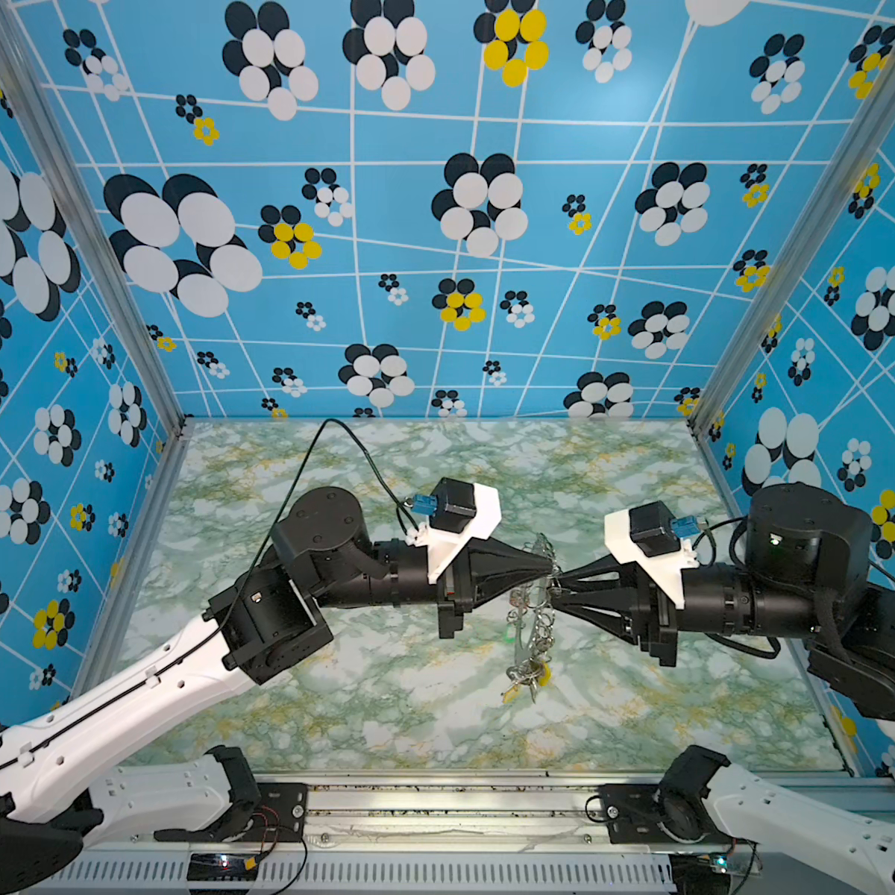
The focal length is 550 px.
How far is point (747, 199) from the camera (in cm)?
89.3
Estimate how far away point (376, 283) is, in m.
1.015
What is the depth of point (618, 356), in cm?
113.3
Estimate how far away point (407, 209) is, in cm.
91.6
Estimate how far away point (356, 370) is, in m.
1.164
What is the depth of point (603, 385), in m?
1.191
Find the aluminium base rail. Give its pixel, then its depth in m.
(371, 837), 0.733 m
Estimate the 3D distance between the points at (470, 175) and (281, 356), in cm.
50.2
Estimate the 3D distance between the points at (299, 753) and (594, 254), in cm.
94.5
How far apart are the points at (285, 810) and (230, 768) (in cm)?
14.7
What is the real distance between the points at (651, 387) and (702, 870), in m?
0.858
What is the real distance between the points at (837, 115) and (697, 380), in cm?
51.0
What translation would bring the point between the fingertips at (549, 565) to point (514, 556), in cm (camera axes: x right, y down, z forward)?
-3.2, -1.0, -1.2
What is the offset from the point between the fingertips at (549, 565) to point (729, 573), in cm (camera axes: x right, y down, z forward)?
13.6, 0.1, -3.5
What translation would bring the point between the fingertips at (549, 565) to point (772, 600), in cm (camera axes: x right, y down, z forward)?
15.8, 1.7, -5.4
